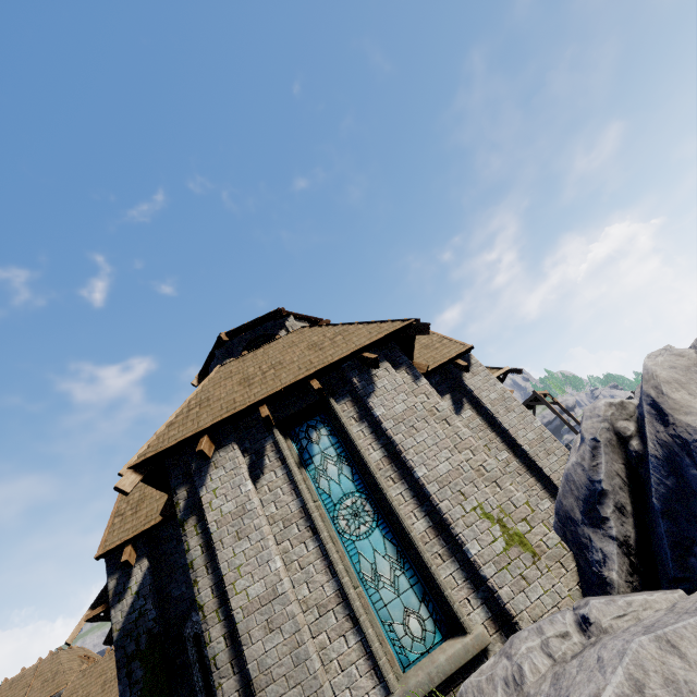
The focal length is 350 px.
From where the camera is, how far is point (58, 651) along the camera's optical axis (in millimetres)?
28828

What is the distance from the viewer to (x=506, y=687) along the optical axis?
172 inches

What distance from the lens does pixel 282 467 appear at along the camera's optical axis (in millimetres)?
7227

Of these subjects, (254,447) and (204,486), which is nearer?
(204,486)

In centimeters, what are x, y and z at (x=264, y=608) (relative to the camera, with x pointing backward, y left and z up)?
(-569, 138, -424)

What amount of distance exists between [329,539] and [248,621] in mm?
1719

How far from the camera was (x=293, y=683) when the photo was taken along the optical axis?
16.8 feet

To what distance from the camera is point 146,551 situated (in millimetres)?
9180

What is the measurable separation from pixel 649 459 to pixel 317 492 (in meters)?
5.78

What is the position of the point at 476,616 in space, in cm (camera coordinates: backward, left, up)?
(-554, -203, -427)

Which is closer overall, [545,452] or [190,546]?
[190,546]

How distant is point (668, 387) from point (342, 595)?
6.47 metres

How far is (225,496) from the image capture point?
679cm

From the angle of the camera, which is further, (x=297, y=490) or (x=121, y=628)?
(x=121, y=628)

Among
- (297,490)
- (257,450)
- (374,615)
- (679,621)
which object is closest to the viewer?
(679,621)

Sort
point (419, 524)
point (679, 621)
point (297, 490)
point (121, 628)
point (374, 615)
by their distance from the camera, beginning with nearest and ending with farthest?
point (679, 621)
point (374, 615)
point (419, 524)
point (297, 490)
point (121, 628)

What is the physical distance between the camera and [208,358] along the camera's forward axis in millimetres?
14156

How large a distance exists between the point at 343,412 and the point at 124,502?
7.94m

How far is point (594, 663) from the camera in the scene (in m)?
3.61

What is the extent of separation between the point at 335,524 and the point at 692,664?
4.88m

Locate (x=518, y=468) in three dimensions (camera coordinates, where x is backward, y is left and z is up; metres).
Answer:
(-9.62, -4.70, -3.32)

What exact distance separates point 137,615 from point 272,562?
5080 mm

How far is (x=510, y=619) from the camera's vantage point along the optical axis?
17.7 feet
